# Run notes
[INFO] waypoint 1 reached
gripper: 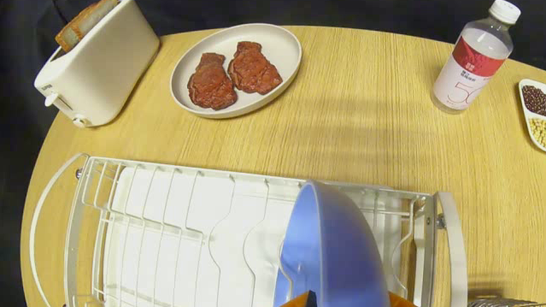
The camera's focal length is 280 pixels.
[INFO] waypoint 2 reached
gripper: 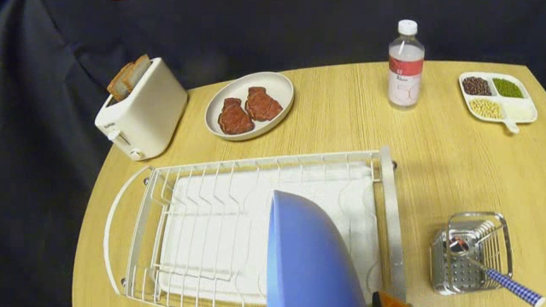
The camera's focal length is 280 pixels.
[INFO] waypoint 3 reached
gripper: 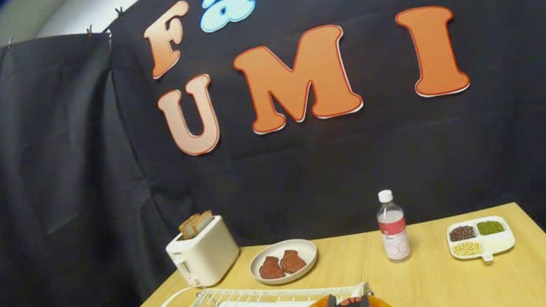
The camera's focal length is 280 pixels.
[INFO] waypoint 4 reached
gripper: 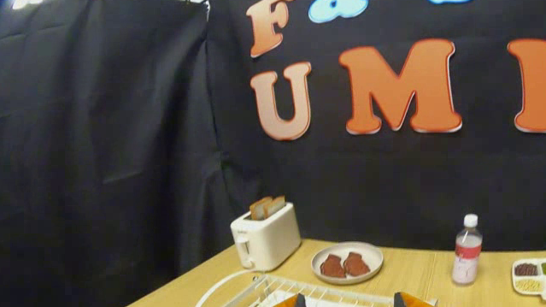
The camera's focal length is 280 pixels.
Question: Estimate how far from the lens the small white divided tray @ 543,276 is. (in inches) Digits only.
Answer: 12.6

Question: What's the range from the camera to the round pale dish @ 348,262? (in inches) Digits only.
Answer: 25.4

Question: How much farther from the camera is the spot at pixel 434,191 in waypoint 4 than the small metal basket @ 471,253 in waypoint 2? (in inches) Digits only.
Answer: 16.9

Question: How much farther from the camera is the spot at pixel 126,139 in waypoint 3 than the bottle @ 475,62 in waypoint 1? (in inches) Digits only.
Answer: 36.2

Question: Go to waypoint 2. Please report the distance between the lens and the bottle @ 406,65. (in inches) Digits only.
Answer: 14.7

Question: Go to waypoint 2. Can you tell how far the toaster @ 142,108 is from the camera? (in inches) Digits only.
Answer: 20.5

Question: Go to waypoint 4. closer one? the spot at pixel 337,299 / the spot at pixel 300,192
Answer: spot at pixel 337,299

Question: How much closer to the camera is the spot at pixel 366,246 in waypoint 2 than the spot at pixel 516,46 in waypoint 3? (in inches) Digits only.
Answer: 6.1

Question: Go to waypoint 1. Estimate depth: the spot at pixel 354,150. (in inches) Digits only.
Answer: 12.0

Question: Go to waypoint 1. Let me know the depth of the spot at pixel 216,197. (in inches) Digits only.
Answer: 11.9

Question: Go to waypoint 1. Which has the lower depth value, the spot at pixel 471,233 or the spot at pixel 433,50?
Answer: spot at pixel 471,233

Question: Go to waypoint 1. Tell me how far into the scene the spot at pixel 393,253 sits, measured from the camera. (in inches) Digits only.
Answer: 9.4

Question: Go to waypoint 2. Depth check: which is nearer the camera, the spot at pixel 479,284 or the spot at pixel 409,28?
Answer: spot at pixel 479,284

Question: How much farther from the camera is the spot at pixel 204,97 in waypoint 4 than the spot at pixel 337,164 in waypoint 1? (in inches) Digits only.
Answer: 37.4

